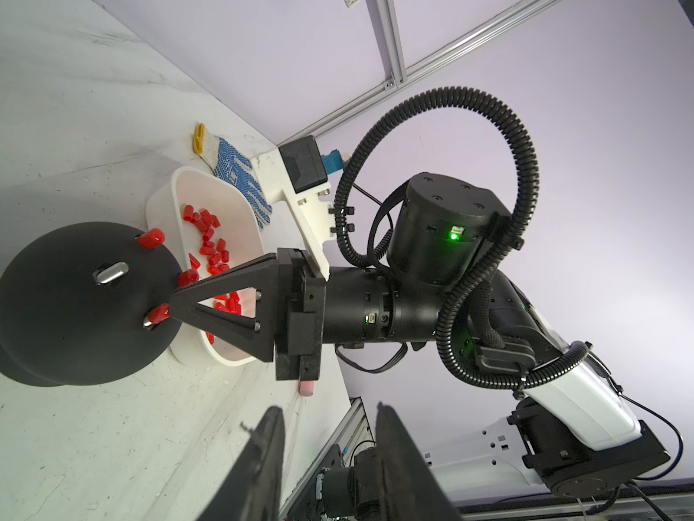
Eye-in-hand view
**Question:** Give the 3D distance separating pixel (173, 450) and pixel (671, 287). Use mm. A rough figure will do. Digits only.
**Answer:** 913

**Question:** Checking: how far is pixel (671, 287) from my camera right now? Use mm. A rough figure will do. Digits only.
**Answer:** 625

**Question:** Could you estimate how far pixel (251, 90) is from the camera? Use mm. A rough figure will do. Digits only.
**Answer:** 667

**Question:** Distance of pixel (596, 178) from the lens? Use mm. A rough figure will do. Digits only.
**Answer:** 672

